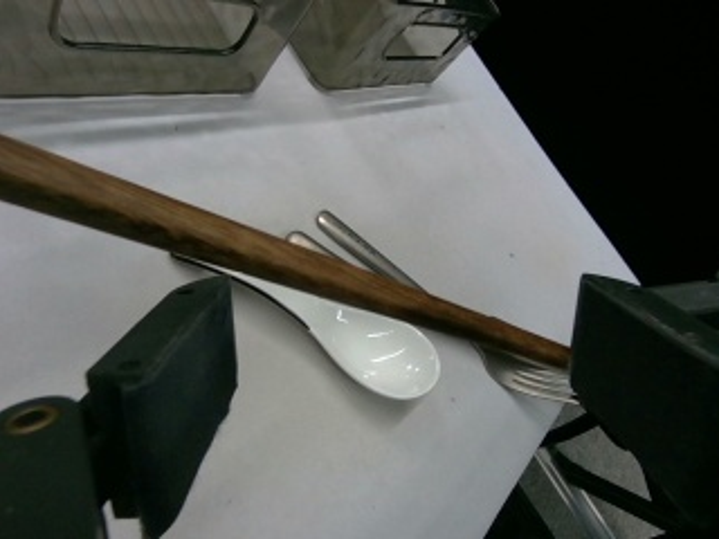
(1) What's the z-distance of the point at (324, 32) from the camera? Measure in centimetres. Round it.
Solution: Roughly 30 cm.
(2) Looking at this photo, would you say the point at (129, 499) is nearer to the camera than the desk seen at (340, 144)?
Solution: Yes.
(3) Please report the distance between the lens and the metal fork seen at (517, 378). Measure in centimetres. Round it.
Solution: About 30 cm from the camera.
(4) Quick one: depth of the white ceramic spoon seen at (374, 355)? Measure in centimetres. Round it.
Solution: It's 23 cm away.
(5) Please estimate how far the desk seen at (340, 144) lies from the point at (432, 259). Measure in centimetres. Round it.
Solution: Best guess: 9 cm.
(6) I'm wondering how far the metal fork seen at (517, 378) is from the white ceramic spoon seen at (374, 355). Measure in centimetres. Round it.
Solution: About 12 cm.
